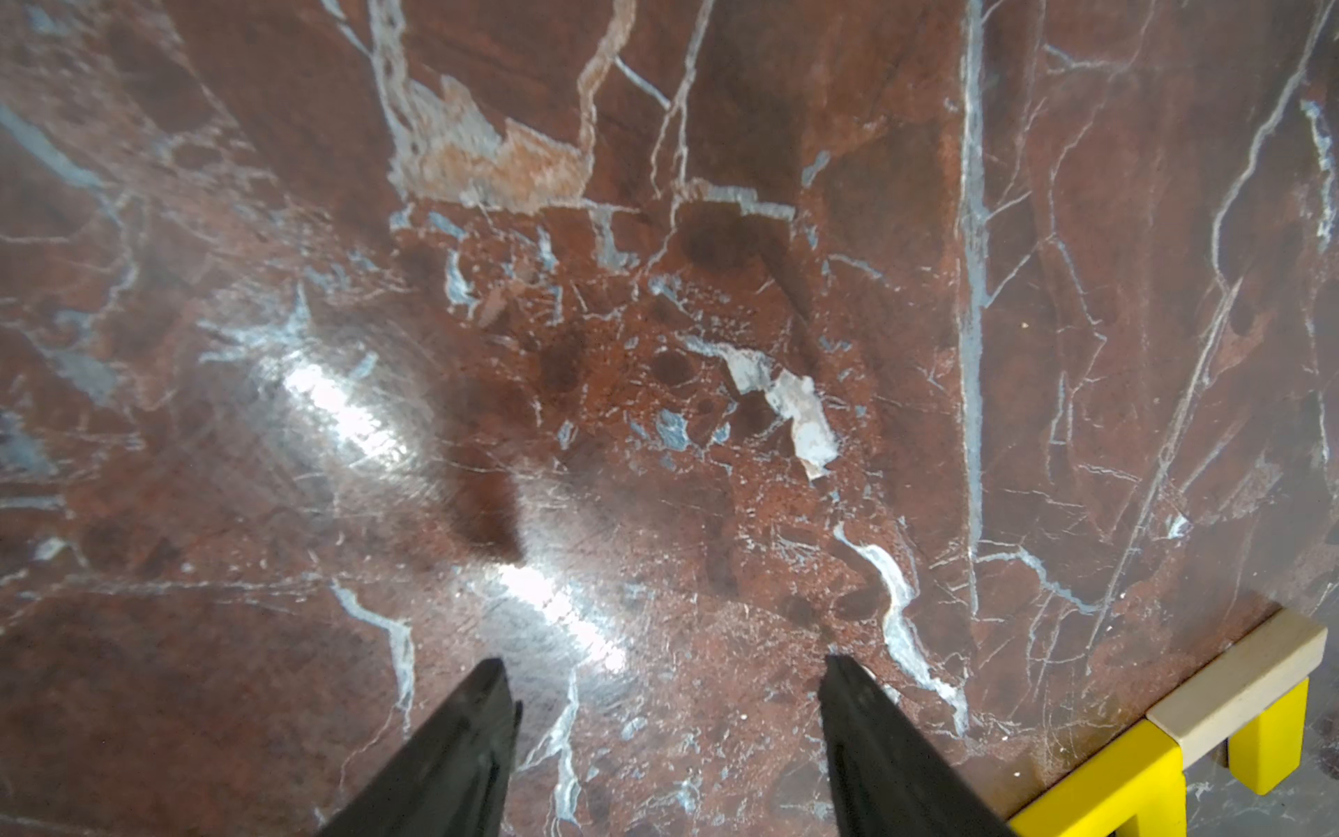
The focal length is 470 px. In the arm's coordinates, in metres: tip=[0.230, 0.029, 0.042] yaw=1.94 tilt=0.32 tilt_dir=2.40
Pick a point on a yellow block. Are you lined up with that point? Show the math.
Yellow block: pixel (1123, 794)
Spot straight below the gripper: (631, 576)
Offset right in the image ≈ 0.225 m
Offset up in the image ≈ -0.149 m
Image right, in the arm's axes = (cos(yaw), sin(yaw)) = (cos(1.94), sin(1.94)) = (-0.361, 0.933)
Image up, in the arm's axes = (-sin(yaw), cos(yaw)) = (-0.933, -0.361)
Move = offset right × image right + offset up × image up = 0.225 × (-0.361, 0.933) + (-0.149) × (-0.933, -0.361) = (0.058, 0.264) m
Target = tip + move = (0.230, 0.029) + (0.058, 0.264) = (0.288, 0.293) m
Length of the move = √(0.058² + 0.264²) = 0.270 m
Lined up (within 0.02 m)? 0.270 ≥ 0.02, so no
